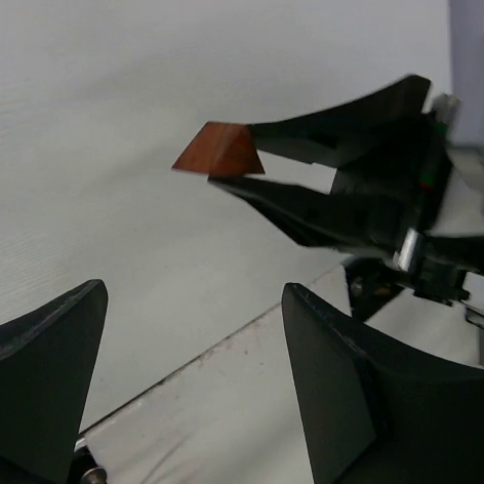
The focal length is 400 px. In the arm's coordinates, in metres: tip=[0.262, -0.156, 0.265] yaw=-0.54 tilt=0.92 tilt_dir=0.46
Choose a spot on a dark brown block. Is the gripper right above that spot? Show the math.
Dark brown block: pixel (220, 151)
Where the gripper would land: (40, 227)
Gap right in the image ≈ 0.060 m
Gap up in the image ≈ 0.057 m
Image right, in the arm's axes = (cos(yaw), sin(yaw)) = (cos(-0.54), sin(-0.54)) = (0.858, -0.514)
Image up, in the arm's axes = (-sin(yaw), cos(yaw)) = (0.514, 0.858)
Move = gap right × image right + gap up × image up = 0.060 × (0.858, -0.514) + 0.057 × (0.514, 0.858) = (0.081, 0.018) m
Goal = tip + move = (0.262, -0.156) + (0.081, 0.018) = (0.343, -0.138) m
Distance to move = √(0.081² + 0.018²) = 0.083 m
Lined up (within 0.02 m)? 0.083 ≥ 0.02, so no
